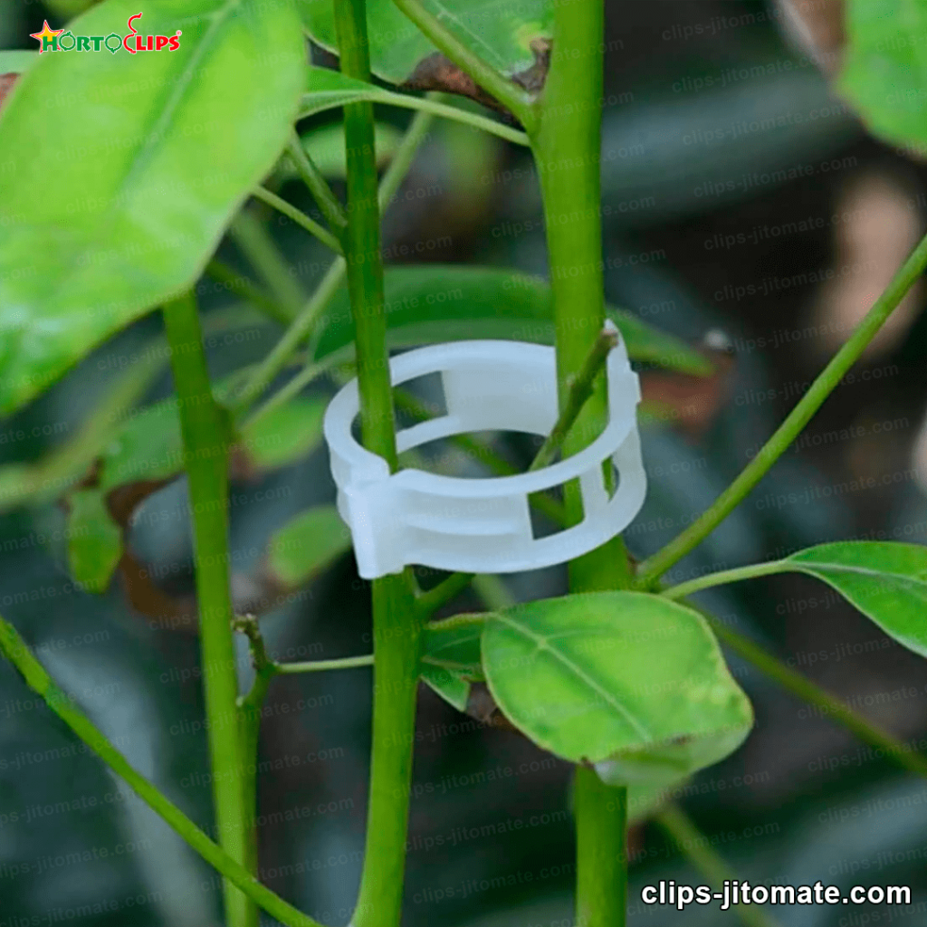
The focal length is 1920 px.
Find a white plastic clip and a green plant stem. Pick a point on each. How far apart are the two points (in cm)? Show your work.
White plastic clip: at (494, 501), depth ~ 14.7 cm
Green plant stem: at (325, 291), depth ~ 19.9 cm
Gap across the image ~ 2.7 cm
Depth gap = 19.9 - 14.7 = 5.2 cm
Distance = sqrt(gap across the image**2 + depth gap**2) = sqrt(2.7**2 + 5.2**2) = 5.9 cm
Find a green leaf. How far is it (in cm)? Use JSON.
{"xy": [486, 314], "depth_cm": 19.8}
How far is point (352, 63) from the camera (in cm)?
14.8
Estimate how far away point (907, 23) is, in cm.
13.4
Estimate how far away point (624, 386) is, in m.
0.154
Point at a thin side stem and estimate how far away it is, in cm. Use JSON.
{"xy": [444, 113], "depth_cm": 14.7}
